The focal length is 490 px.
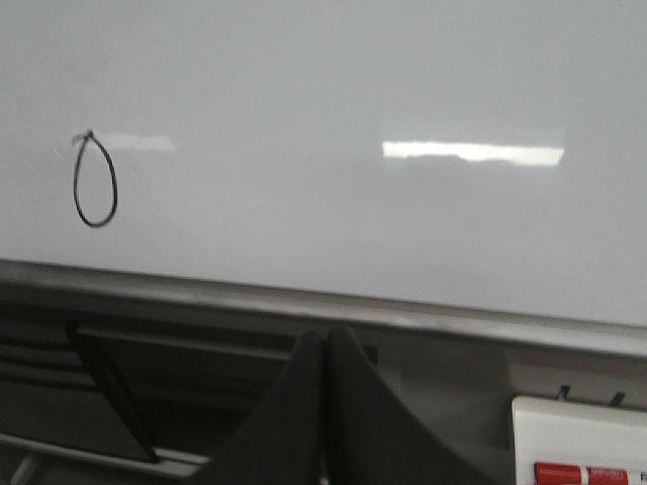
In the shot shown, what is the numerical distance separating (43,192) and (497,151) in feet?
1.053

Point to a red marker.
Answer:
[562, 474]

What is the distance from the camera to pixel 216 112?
331 millimetres

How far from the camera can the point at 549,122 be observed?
0.284 meters

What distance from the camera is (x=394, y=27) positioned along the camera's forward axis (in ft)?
0.960

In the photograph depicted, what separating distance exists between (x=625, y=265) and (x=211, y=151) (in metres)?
0.267

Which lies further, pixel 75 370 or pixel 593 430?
pixel 75 370

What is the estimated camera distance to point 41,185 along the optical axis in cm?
37.0

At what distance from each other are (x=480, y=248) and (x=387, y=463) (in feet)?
0.850

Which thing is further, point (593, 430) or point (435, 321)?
point (593, 430)

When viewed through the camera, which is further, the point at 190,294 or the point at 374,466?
the point at 190,294

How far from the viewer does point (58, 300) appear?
0.410 metres

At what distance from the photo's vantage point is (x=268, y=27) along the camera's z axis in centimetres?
31.0

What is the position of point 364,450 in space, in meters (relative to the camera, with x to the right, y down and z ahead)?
(0.005, 0.030, 0.068)

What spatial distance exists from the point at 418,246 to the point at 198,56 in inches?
7.43

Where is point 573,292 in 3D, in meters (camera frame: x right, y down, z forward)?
(0.149, 0.037, 0.301)

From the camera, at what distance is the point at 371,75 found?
0.989 feet

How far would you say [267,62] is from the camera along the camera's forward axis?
1.032ft
